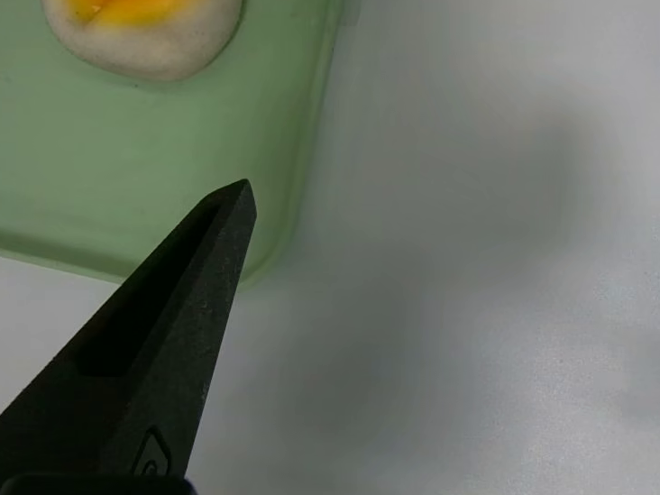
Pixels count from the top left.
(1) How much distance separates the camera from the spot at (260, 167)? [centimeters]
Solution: 22
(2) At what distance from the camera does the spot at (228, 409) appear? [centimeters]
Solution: 23
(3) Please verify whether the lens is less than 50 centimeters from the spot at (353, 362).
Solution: yes
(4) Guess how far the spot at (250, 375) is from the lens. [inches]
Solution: 9
